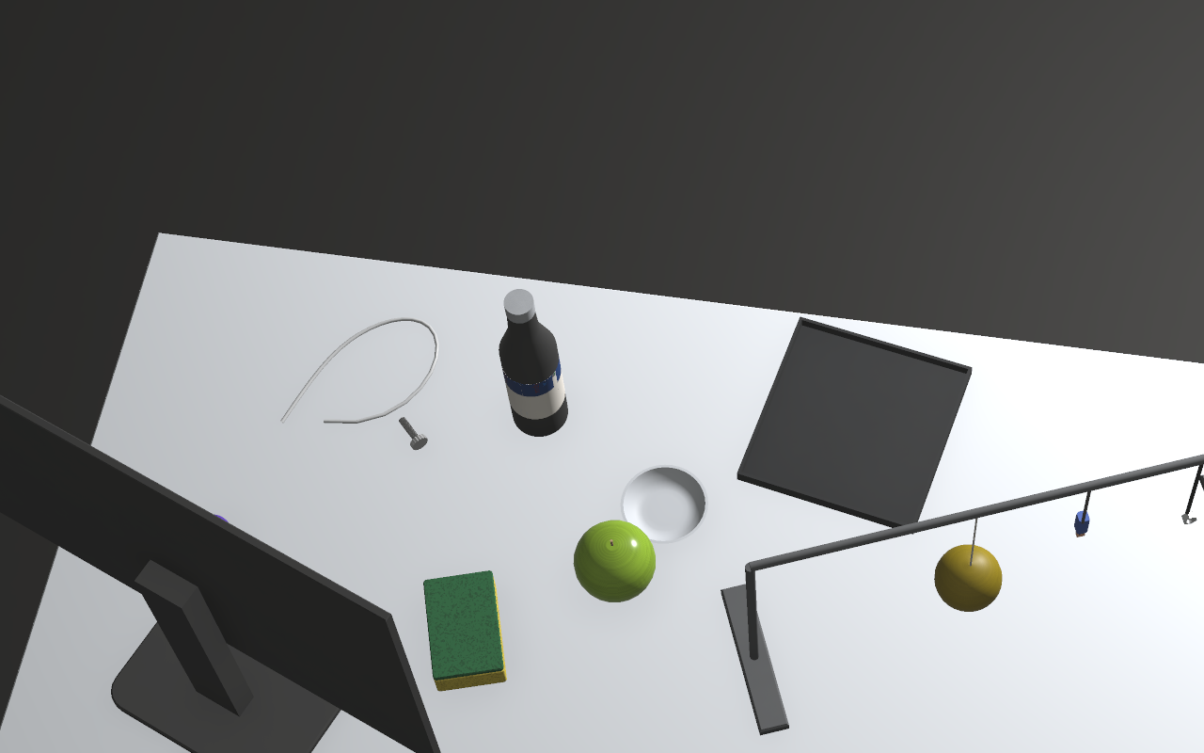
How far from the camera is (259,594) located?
87.67 inches

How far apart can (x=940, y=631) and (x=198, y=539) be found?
787mm

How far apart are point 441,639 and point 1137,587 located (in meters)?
0.707

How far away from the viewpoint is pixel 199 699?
2.559m

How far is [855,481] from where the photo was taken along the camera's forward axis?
2633mm

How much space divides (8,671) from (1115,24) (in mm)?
1974

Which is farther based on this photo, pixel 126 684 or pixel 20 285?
pixel 20 285

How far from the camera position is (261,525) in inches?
104.78

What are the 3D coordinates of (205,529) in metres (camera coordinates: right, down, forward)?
(-0.339, 0.131, 2.153)

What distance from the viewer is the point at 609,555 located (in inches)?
99.65

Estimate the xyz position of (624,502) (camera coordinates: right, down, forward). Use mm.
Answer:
(23, 131, 2624)

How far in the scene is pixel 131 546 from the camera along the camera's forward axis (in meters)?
2.344

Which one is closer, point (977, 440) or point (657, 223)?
point (977, 440)

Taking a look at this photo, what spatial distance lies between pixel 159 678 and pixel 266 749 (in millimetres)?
141

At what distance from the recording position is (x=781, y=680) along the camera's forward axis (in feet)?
8.315

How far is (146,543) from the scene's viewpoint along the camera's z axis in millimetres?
2305

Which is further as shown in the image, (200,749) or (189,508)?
(200,749)

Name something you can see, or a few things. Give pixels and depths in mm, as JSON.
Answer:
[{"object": "tray", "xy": [855, 424], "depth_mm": 2666}, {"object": "bolt", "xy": [416, 438], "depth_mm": 2678}]
